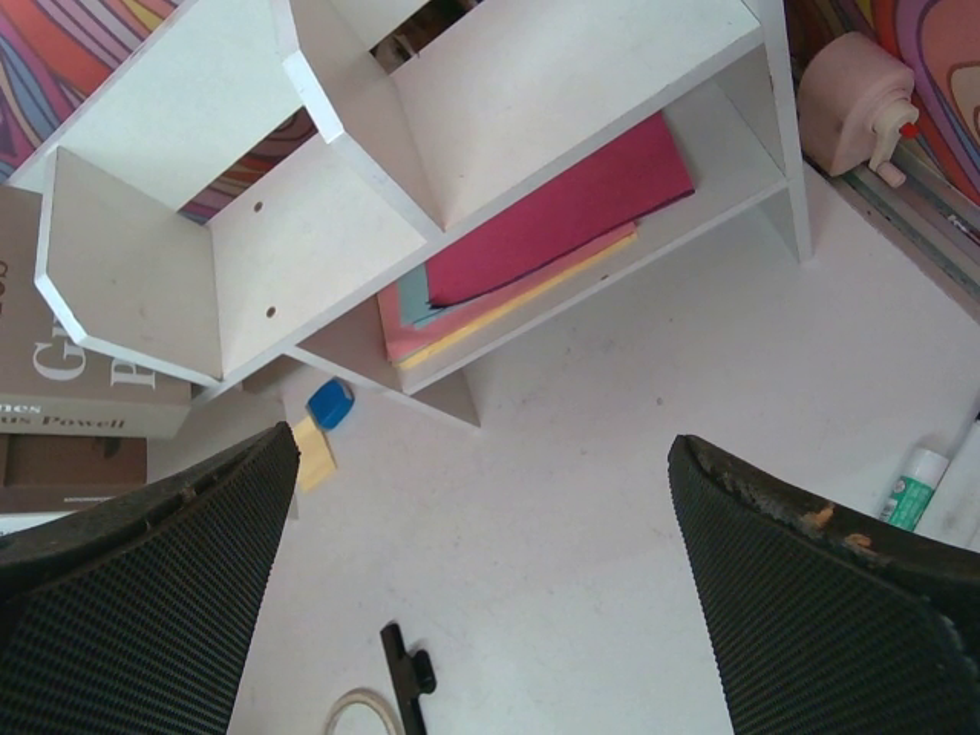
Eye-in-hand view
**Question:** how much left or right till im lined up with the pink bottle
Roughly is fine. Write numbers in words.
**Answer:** right two hundred sixty-one millimetres

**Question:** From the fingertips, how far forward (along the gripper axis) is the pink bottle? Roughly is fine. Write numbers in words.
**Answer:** three hundred fifty-three millimetres

